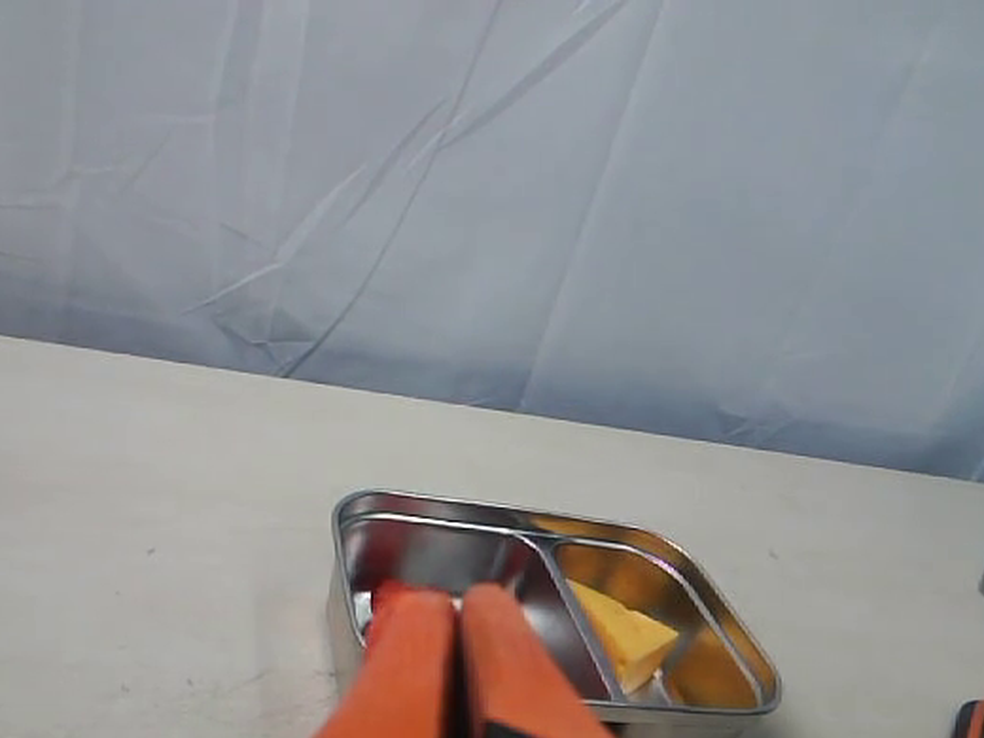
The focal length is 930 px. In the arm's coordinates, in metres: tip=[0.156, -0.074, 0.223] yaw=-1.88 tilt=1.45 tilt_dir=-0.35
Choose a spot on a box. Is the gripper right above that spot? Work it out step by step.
Box: at (733, 727)
Spot straight below the gripper: below the picture
Offset right in the picture ≈ 0.211 m
Offset up in the picture ≈ 0.228 m
Picture right, in the arm's axes = (cos(yaw), sin(yaw)) = (cos(-1.88), sin(-1.88)) = (-0.304, -0.953)
Picture up, in the arm's axes = (-sin(yaw), cos(yaw)) = (0.953, -0.304)
Move = offset right × picture right + offset up × picture up = 0.211 × (-0.304, -0.953) + 0.228 × (0.953, -0.304) = (0.153, -0.270) m
New position = tip + move = (0.156, -0.074) + (0.153, -0.270) = (0.309, -0.344) m
Distance to move = √(0.153² + (-0.270)²) = 0.310 m
Lined up (within 0.02 m)? 0.310 ≥ 0.02, so no
